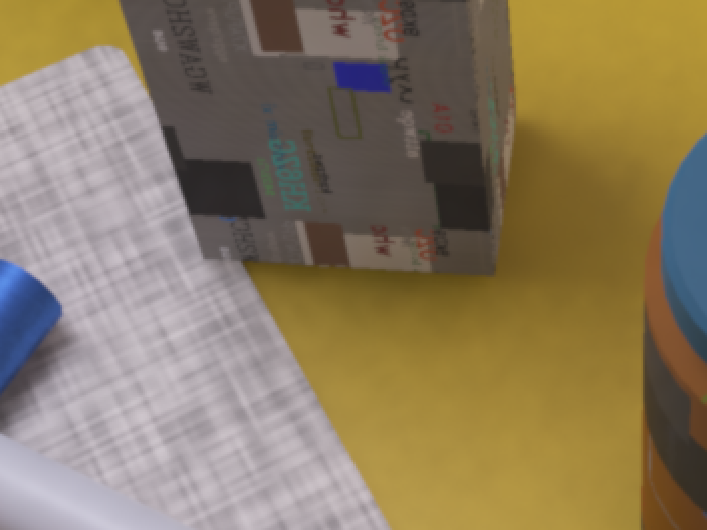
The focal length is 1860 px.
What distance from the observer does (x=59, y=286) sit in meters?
0.567

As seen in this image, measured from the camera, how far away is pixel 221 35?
47.6 cm

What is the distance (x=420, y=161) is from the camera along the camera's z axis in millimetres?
508

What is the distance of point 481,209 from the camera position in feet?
1.713

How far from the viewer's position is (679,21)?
0.601 metres

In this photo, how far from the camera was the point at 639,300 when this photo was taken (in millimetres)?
543

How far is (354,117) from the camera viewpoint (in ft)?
1.627

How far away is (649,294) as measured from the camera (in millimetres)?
398
